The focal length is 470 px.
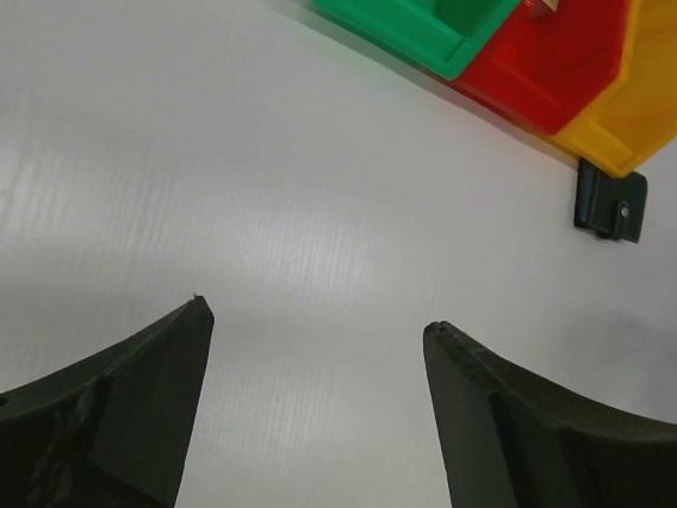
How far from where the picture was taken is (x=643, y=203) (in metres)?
0.514

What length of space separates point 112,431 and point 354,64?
0.306 metres

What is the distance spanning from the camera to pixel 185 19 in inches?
10.80

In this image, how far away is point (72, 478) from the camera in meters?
0.073

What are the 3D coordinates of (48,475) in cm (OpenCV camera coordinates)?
(-4.3, 3.3, 6.7)

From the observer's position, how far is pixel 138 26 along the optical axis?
0.261 metres

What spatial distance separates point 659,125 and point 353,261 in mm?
337

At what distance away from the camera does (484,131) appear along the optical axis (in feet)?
1.336

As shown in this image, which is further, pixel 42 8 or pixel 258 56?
pixel 258 56

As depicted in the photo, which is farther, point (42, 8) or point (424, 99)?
point (424, 99)

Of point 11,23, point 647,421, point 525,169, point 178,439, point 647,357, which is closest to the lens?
point 647,421

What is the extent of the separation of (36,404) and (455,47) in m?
0.332

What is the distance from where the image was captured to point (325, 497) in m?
0.329

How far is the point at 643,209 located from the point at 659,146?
3.67 inches

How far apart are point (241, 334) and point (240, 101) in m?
0.145

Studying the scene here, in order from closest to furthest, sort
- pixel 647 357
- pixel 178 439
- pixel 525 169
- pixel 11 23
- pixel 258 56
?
pixel 178 439 → pixel 11 23 → pixel 258 56 → pixel 525 169 → pixel 647 357

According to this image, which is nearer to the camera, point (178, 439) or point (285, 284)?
point (178, 439)

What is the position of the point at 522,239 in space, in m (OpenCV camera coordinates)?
(0.172, -0.014, 0.438)

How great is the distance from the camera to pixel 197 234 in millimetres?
280

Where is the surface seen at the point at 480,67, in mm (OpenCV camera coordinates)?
(104, -135, 344)

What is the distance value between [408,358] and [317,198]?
0.146m

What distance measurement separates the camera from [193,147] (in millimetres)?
278

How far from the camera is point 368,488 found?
0.349 meters
